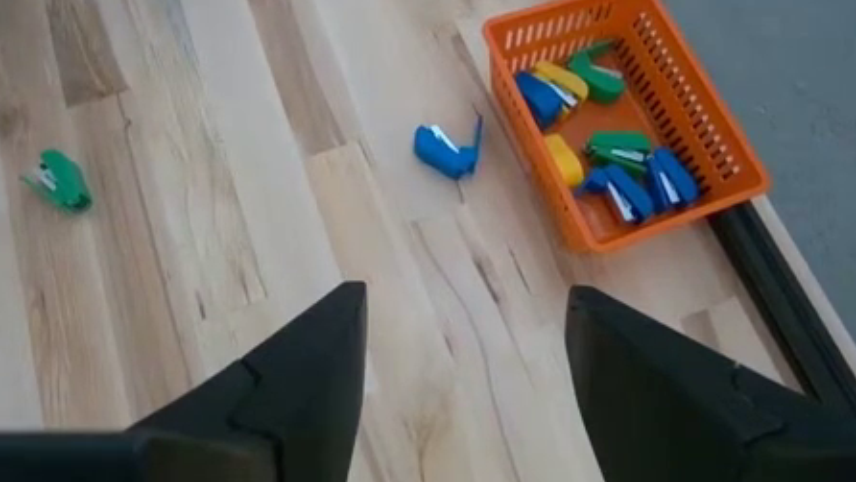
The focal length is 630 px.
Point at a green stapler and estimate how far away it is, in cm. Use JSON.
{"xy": [62, 183], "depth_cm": 36.3}
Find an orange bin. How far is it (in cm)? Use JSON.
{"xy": [697, 143], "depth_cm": 37.7}
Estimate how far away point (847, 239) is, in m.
1.32
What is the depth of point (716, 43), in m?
1.49
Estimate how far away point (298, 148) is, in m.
0.40
